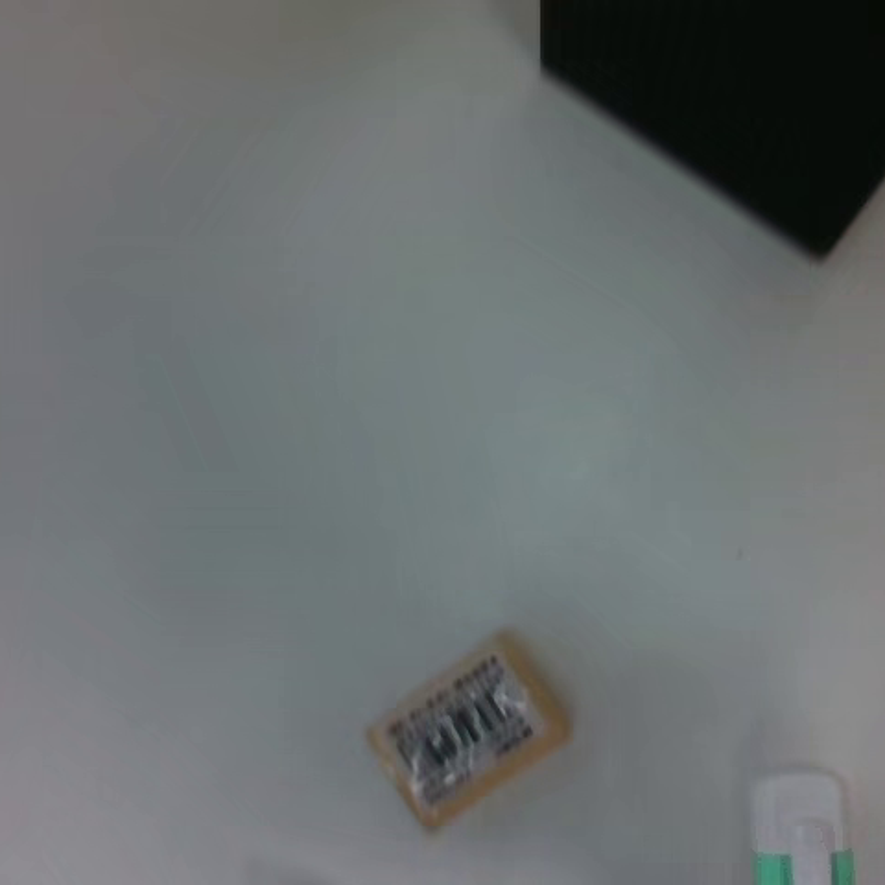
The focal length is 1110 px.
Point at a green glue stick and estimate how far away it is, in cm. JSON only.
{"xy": [795, 834], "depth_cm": 20.5}
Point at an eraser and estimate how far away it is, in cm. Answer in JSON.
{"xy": [469, 723], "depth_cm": 20.4}
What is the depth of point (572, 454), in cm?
22.1
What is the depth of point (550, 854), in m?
0.211
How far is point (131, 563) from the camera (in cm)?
22.0
